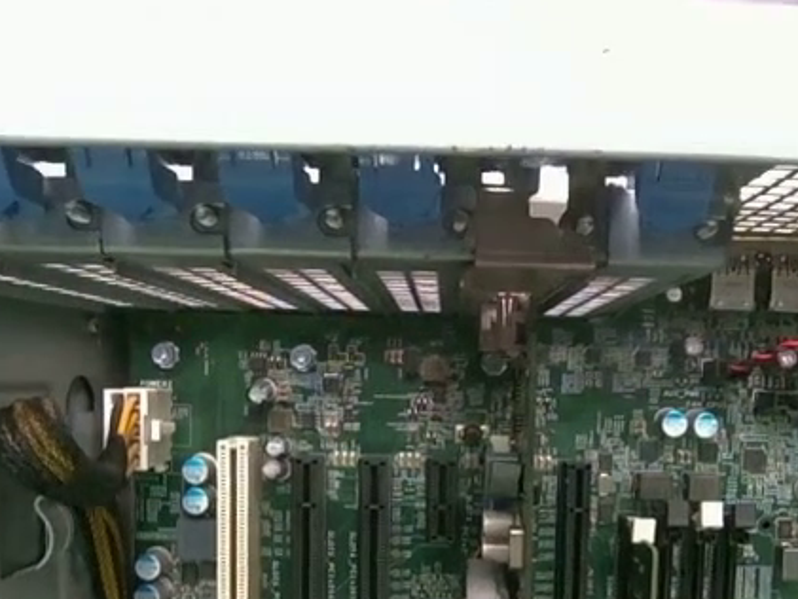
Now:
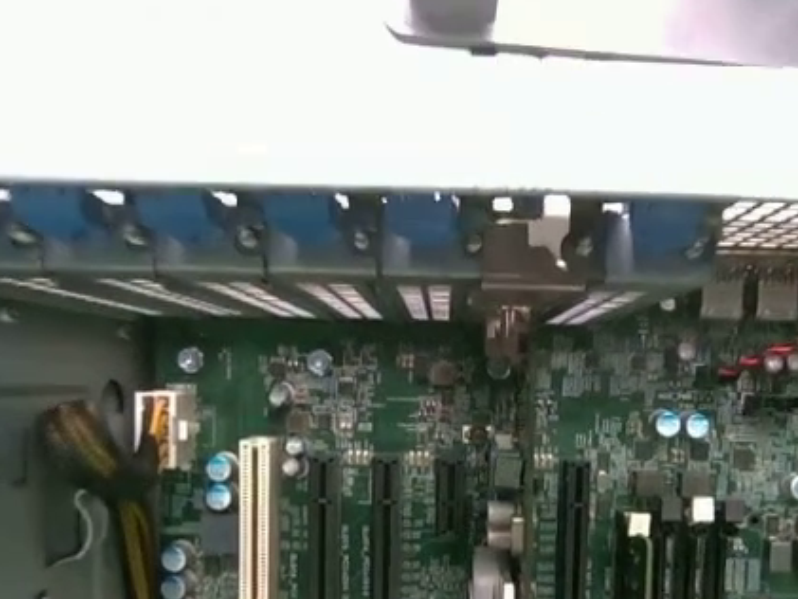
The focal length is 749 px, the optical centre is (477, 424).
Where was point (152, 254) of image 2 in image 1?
[98, 235]
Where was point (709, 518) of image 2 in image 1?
[718, 523]
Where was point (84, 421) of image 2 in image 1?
[39, 421]
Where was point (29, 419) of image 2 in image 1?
out of view
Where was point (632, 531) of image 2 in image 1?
[636, 538]
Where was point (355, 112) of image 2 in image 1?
[311, 56]
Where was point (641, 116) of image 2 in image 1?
[651, 62]
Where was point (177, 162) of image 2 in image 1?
[99, 115]
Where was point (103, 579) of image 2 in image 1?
[70, 588]
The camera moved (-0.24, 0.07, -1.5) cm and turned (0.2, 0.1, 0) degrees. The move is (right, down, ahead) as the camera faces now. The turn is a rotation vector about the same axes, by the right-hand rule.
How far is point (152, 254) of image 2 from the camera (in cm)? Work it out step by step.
In image 1: (98, 235)
Lens distortion: small
With the camera's turn undone = (98, 235) rotated by (-0.2, -0.1, 0) degrees = (97, 238)
Disparity in x = 97 − 152 = -55 px
Pixels from centre = 97 − 477 = -380 px
Depth = (focal length × move right − pixels from centre × move ahead) ÷ disparity = (749 × (-0.24) − (-380) × (-1.5)) ÷ (-55) = (-179.76 − 570) ÷ (-55) = -749.76 ÷ (-55) = 13.6 cm
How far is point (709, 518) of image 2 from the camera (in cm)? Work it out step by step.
In image 1: (718, 523)
Lens distortion: small
With the camera's turn undone = (718, 523) rotated by (-0.2, -0.1, 0) degrees = (717, 526)
Disparity in x = 717 − 709 = 8 px, too small to triangulate
Estimated depth ≈ 23.3 cm
